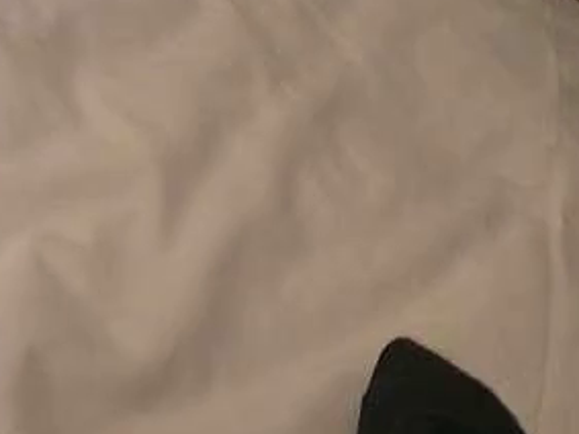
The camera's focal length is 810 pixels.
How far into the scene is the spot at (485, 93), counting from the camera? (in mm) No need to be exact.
699
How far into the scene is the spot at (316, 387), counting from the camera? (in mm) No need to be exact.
315
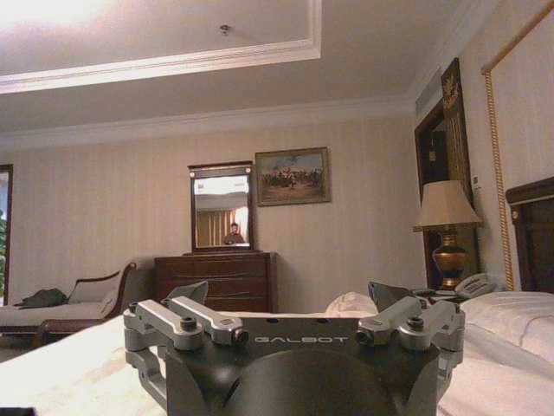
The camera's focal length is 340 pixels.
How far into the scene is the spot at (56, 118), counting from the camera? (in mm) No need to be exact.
3649
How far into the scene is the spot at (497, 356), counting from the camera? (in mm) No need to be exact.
1012
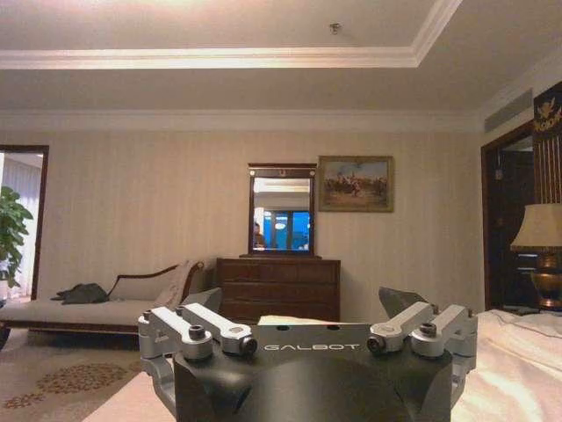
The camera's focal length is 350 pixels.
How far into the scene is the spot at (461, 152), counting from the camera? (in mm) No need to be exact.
3616
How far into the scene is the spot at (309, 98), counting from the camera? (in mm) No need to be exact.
3376
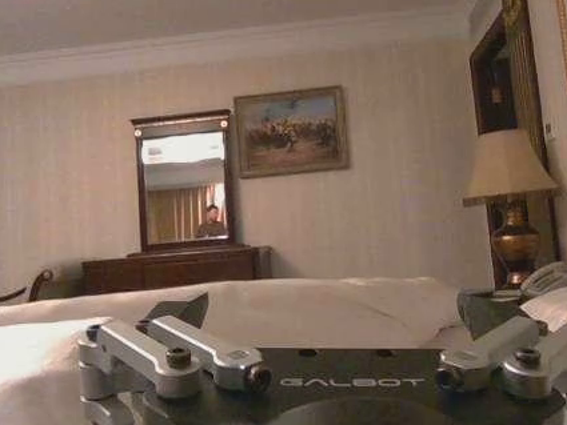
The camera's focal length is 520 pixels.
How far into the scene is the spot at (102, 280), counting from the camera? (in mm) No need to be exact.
3320
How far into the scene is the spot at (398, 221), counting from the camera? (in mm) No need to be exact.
3550
